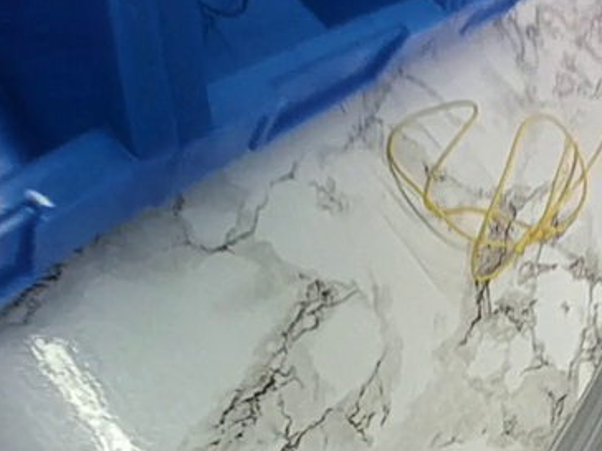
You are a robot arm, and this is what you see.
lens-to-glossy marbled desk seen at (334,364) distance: 19.3 cm.
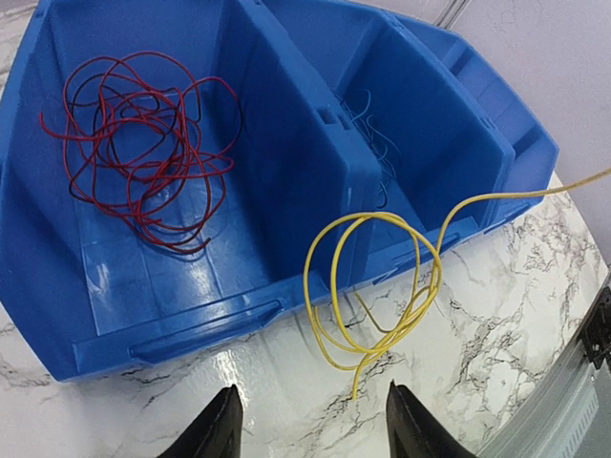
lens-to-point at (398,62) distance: 26.4 cm.
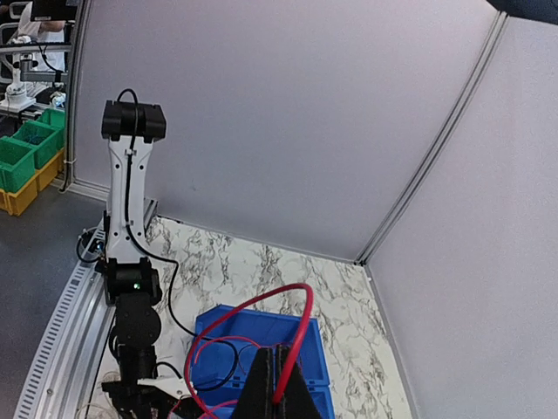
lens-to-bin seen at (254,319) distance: 55.6 cm.
